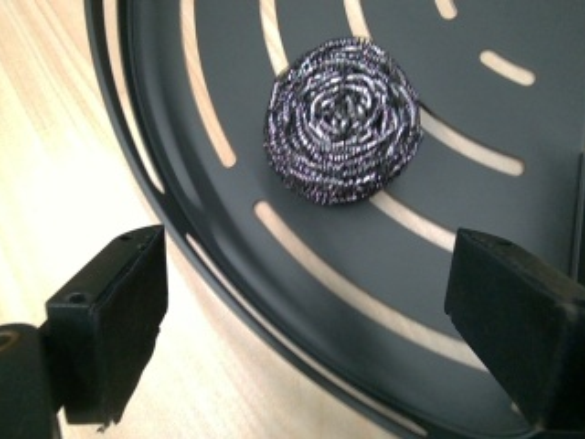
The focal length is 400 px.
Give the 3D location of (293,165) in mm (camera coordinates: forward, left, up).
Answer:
(143, 0, 19)

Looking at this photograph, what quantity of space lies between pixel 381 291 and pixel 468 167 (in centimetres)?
6.4

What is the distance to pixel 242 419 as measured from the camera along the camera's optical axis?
16.4cm

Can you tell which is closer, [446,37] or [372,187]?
[372,187]

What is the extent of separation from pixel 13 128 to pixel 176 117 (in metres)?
0.087

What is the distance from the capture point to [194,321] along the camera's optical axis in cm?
17.1

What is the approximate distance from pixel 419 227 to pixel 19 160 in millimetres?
193

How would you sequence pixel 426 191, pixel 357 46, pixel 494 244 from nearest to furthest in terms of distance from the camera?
1. pixel 494 244
2. pixel 357 46
3. pixel 426 191

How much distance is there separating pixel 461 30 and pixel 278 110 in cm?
9.9

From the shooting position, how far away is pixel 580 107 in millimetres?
173

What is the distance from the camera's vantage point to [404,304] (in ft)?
0.541

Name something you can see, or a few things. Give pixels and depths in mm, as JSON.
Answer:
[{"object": "slotted corner tray", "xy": [467, 55], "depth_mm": 180}, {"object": "steel scourer", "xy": [342, 117], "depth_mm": 138}]

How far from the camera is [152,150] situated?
0.177m

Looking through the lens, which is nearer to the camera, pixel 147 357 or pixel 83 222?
pixel 147 357

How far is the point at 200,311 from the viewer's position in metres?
0.171

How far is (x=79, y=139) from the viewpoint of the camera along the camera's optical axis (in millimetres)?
187

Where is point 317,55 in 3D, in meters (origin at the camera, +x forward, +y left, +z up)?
(0.144, -0.009, 0.059)

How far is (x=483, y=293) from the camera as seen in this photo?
86mm
